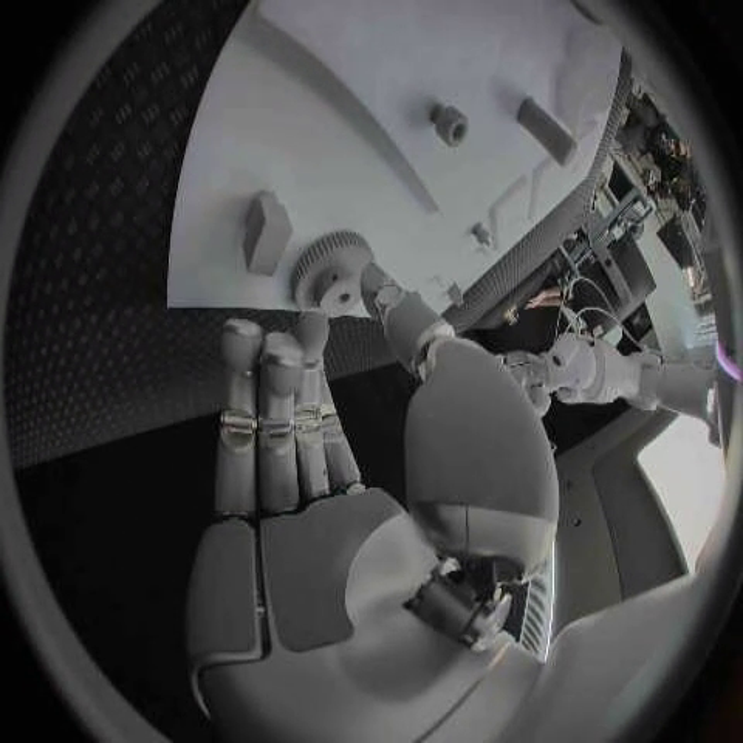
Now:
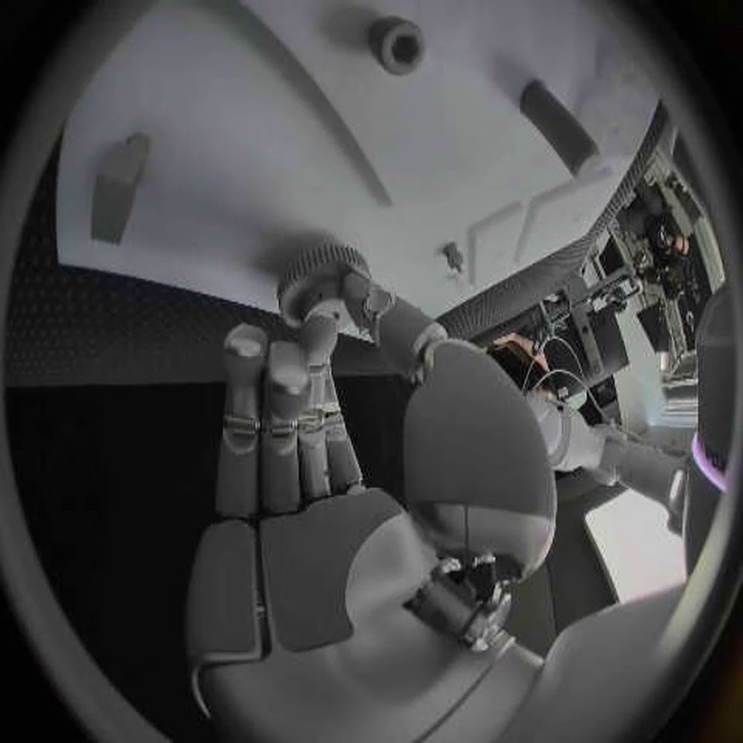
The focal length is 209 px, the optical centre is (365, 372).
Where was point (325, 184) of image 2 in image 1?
[392, 207]
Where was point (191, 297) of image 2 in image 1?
[283, 316]
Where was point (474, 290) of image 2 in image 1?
[499, 254]
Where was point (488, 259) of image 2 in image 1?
[508, 226]
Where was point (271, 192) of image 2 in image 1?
[356, 221]
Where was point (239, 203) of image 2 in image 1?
[333, 233]
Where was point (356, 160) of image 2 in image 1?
[412, 186]
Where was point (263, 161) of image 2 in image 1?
[352, 200]
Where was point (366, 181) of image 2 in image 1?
[417, 198]
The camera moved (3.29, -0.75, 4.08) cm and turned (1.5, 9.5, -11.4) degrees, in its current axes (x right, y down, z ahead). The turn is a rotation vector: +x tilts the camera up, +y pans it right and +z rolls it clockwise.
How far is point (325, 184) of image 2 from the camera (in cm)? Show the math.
Same point in image 1: (392, 207)
Lens distortion: too large to triangulate
Estimated depth ≈ 8.5 cm
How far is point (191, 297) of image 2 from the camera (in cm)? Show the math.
Same point in image 1: (283, 316)
Lens distortion: too large to triangulate
Estimated depth ≈ 10.7 cm
